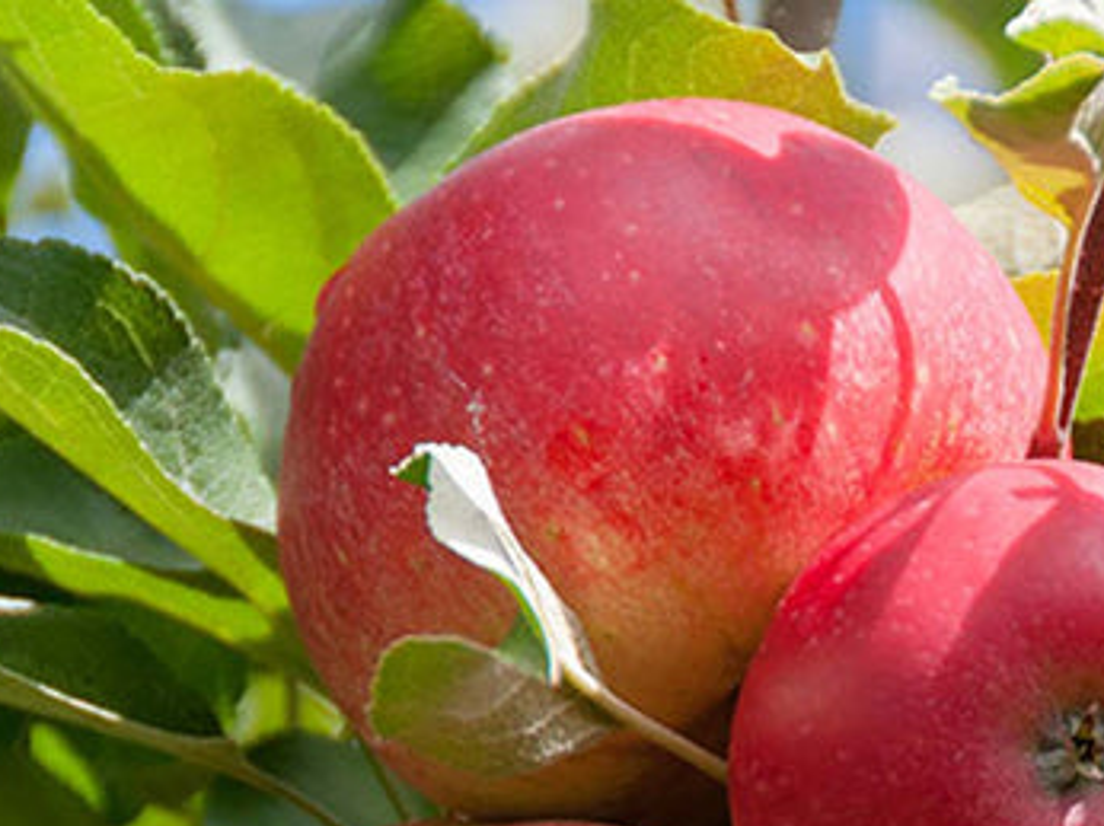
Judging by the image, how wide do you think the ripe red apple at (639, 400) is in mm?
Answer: about 79 millimetres
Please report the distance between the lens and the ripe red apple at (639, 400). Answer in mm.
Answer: about 429 millimetres
